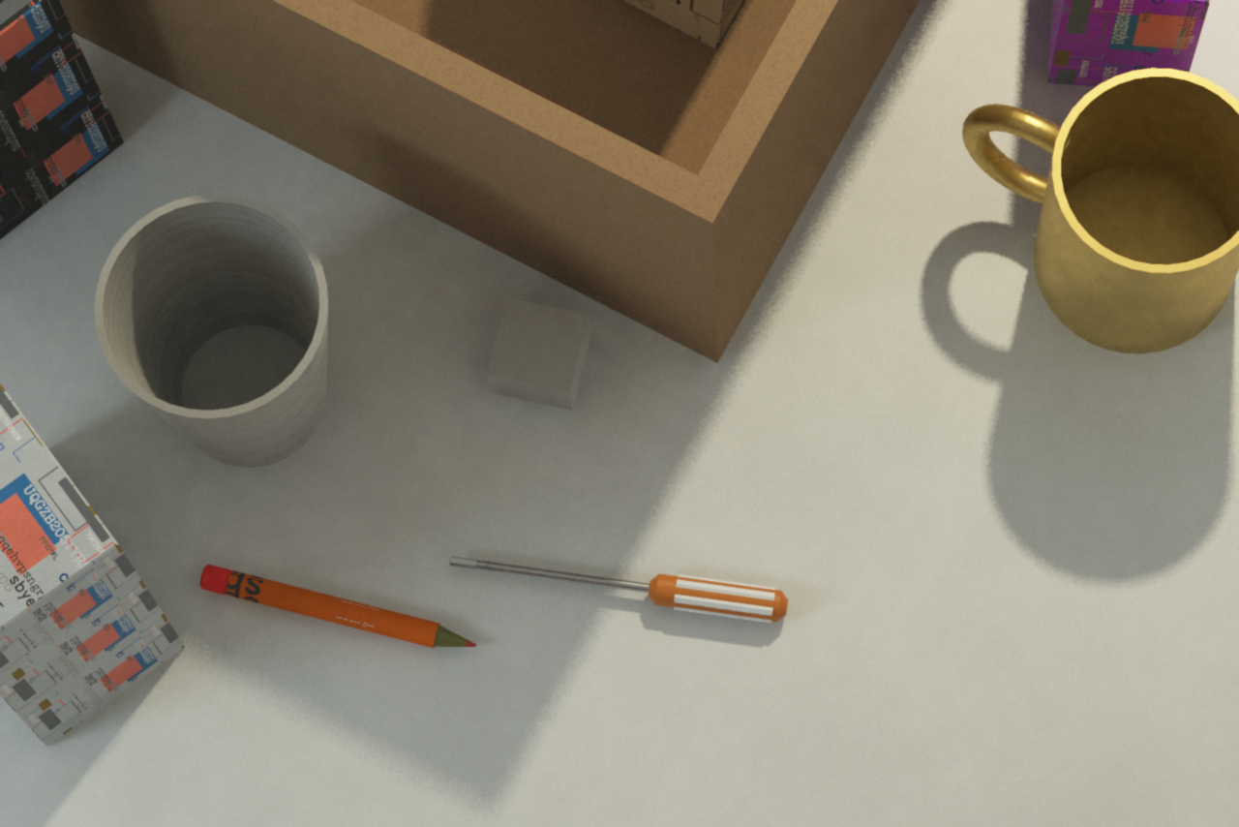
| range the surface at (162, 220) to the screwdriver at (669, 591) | 0.23 m |
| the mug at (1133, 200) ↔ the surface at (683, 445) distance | 0.20 m |
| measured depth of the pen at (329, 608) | 1.50 m |
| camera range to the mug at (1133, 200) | 1.53 m |
